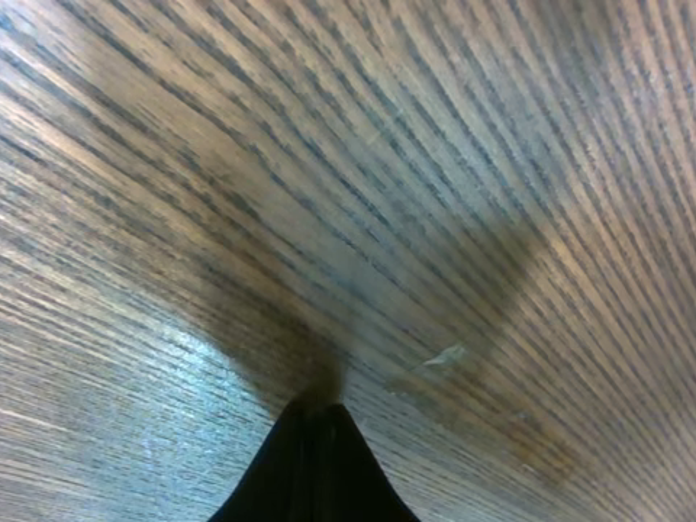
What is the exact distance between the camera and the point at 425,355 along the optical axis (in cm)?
9.3

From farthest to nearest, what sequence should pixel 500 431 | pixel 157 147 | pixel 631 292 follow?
pixel 500 431
pixel 631 292
pixel 157 147

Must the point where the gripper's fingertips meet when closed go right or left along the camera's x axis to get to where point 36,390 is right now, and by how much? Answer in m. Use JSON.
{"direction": "left", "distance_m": 0.044}

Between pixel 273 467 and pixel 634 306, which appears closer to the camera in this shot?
pixel 273 467

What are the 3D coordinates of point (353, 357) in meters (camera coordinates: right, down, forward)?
(0.001, 0.018, 0.088)

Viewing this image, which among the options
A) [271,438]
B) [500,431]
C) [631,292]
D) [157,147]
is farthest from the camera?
[500,431]

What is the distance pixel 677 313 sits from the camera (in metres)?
0.11

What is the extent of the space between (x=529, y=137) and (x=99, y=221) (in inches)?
2.39

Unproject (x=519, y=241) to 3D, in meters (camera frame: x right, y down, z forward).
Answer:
(0.029, -0.003, 0.081)

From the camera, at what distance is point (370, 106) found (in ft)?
0.20

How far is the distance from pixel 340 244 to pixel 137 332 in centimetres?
3.5

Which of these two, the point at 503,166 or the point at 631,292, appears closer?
the point at 503,166

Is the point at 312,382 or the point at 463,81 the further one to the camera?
the point at 312,382

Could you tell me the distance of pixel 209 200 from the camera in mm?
62

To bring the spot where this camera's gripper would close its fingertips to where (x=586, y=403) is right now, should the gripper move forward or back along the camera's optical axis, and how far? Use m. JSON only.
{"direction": "forward", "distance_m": 0.026}

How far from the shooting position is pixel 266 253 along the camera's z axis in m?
0.07

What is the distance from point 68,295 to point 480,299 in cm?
6.8

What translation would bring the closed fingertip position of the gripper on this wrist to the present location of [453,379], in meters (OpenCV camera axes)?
(0.029, -0.009, 0.005)

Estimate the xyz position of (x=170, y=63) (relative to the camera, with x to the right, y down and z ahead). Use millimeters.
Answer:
(-20, -22, 51)

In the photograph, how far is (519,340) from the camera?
9.8cm

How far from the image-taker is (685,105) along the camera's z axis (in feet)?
0.24

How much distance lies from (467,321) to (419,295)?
1.3cm

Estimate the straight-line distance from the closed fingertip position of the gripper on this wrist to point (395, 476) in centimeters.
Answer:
3.7

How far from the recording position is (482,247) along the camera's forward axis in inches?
3.14

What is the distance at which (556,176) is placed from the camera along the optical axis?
7.5 centimetres

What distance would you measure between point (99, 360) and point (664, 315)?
0.373ft

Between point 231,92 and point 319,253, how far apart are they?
0.03 metres
